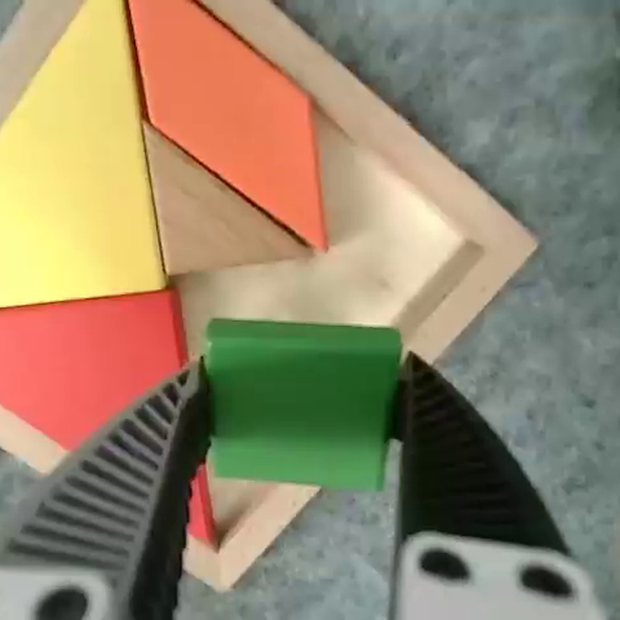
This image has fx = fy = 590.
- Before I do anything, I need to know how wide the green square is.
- 3 centimeters
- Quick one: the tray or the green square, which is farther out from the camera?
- The tray
